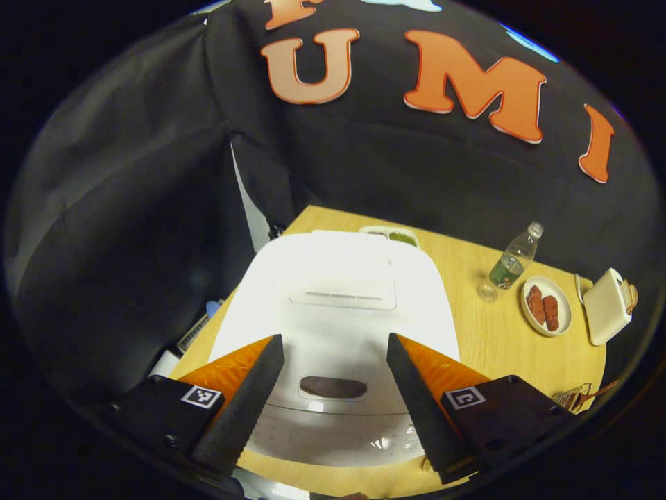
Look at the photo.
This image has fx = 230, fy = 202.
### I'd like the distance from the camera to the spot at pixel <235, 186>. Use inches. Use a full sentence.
The range from the camera to the spot at pixel <235, 186> is 36.0 inches.

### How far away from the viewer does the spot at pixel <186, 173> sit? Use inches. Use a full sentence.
From the lens, the spot at pixel <186, 173> is about 24.4 inches away.

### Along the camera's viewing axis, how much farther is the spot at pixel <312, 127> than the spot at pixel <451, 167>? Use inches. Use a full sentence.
Along the viewing axis, the spot at pixel <312, 127> lies beyond the spot at pixel <451, 167> by 4.4 inches.

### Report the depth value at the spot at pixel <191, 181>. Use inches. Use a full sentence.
Judging by eye, the spot at pixel <191, 181> is 25.8 inches from the camera.

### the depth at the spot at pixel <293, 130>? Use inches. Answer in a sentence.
The camera's distance to the spot at pixel <293, 130> comes out to 25.5 inches.

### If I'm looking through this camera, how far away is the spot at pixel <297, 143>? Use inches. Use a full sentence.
The distance between the lens and the spot at pixel <297, 143> is 26.9 inches.

